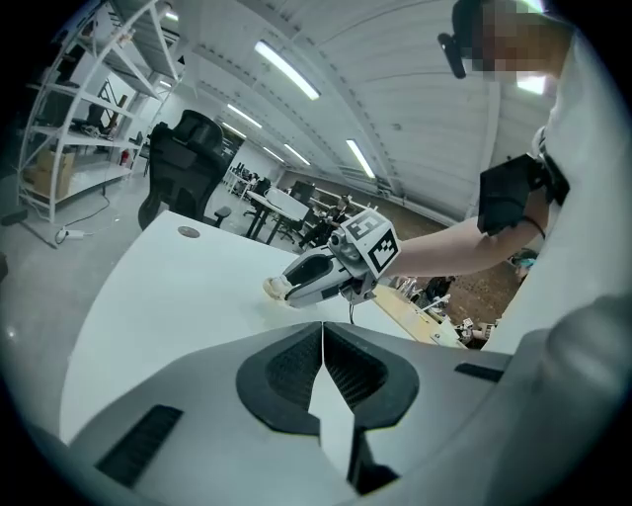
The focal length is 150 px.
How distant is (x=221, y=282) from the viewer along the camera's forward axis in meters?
0.245

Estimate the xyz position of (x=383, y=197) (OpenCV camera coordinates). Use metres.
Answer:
(1.924, -1.618, 4.041)

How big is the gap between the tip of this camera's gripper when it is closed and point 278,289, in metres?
0.114

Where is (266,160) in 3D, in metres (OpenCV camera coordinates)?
(-1.977, -3.490, 5.003)

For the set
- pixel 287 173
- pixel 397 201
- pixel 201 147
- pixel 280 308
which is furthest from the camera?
pixel 287 173

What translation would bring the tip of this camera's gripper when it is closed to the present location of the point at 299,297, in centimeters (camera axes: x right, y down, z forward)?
(-3.3, 1.0, 9.1)

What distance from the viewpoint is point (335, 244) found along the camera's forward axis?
9.55 inches

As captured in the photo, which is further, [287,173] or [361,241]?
[287,173]

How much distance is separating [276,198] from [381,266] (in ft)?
7.494

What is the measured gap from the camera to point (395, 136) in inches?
81.10

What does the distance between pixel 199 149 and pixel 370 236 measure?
0.824 m

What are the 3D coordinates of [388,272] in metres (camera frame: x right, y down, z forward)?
(0.128, 0.037, 0.256)

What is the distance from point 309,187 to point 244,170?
2.789 m

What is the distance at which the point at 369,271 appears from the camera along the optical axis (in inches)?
8.45

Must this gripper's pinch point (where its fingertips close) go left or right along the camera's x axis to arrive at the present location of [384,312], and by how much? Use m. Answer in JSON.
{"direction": "right", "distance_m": 0.288}

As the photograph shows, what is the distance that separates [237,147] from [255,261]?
21.579 feet

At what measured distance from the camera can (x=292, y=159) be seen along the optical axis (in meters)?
4.965

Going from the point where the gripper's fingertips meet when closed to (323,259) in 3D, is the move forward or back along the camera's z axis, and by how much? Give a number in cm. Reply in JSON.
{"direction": "forward", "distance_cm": 13.6}

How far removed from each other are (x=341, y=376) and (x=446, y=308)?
12.958 ft

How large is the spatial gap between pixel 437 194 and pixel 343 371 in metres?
3.973

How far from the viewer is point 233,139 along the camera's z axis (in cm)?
444.4

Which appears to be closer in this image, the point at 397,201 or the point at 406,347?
the point at 406,347

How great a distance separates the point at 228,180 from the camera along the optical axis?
491.2 cm

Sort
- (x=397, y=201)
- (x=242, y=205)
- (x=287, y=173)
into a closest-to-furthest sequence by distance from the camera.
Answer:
1. (x=397, y=201)
2. (x=242, y=205)
3. (x=287, y=173)

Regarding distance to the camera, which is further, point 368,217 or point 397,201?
point 397,201

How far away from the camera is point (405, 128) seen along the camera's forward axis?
1.754m

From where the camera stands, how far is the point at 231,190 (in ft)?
15.993
